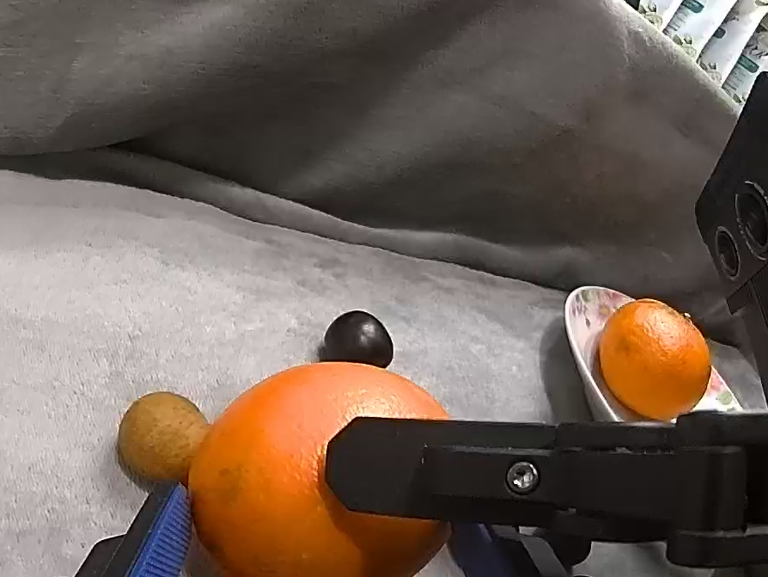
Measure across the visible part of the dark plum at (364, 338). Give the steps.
True span ≈ 2.6 cm
Edge pixels: (325, 334), (391, 341)
Apparent span = √((391 - 325)² + (341 - 334)²) = 66 px
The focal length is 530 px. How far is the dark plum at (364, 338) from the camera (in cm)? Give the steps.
Depth = focal length · true span / apparent span = 530 · 2.6 / 66 = 20.9 cm
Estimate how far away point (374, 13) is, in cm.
20.2
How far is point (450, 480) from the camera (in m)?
0.085
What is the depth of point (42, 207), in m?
0.209
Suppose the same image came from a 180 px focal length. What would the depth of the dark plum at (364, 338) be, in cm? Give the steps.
Depth = focal length · true span / apparent span = 180 · 2.6 / 66 = 7.1 cm
